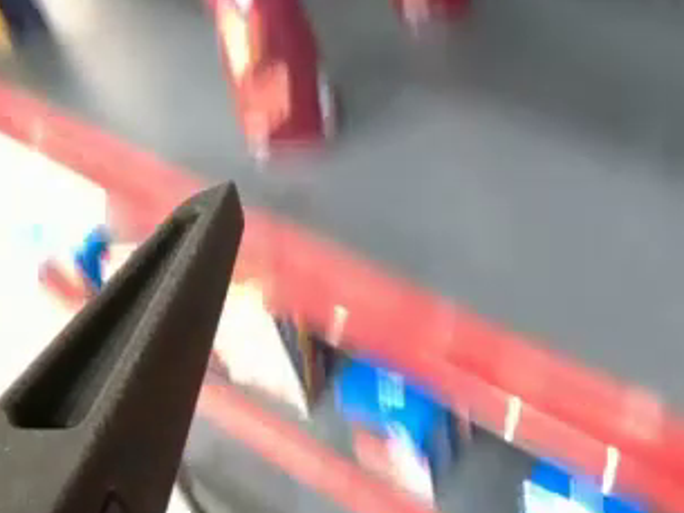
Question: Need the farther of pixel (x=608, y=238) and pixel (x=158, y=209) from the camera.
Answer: pixel (x=158, y=209)

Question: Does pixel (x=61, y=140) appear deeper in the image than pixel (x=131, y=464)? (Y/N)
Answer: Y.

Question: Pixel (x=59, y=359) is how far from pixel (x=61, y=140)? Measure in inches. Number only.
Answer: 18.6

